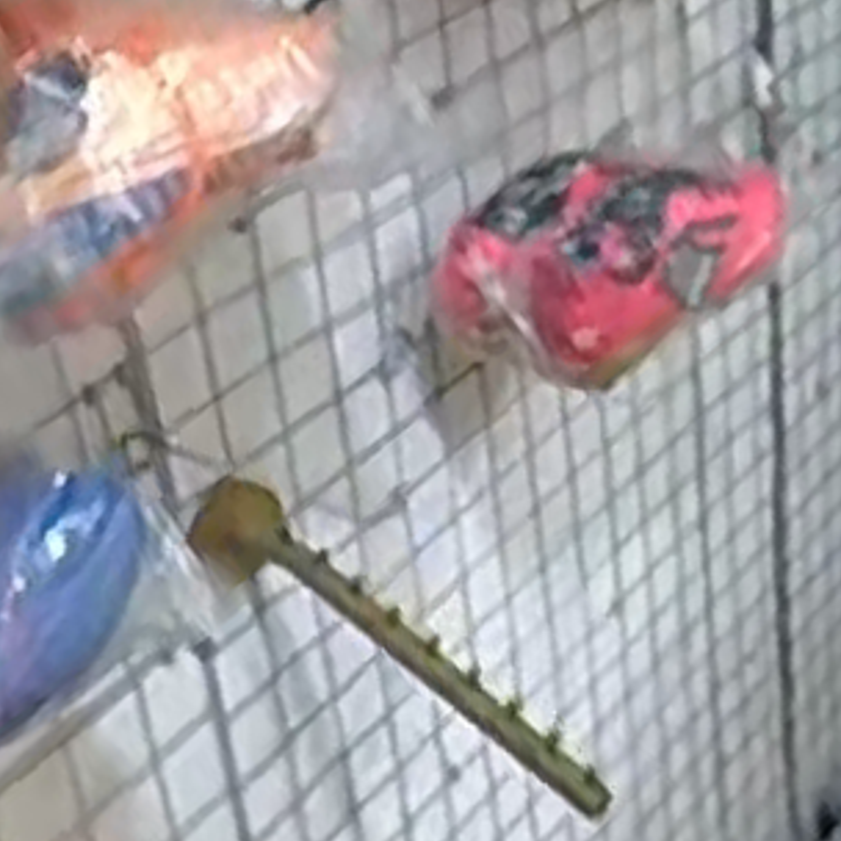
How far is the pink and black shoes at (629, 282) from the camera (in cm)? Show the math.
Edges: (478, 355), (756, 162)
Real size ≈ 22.0 cm
Size in pixels = √((756 − 478)² + (355 − 162)²) = 338 px
Focal length ≈ 1780 px
Depth = focal length × real size / size in pixels = 1780 × 22.0 / 338 = 115.9 cm
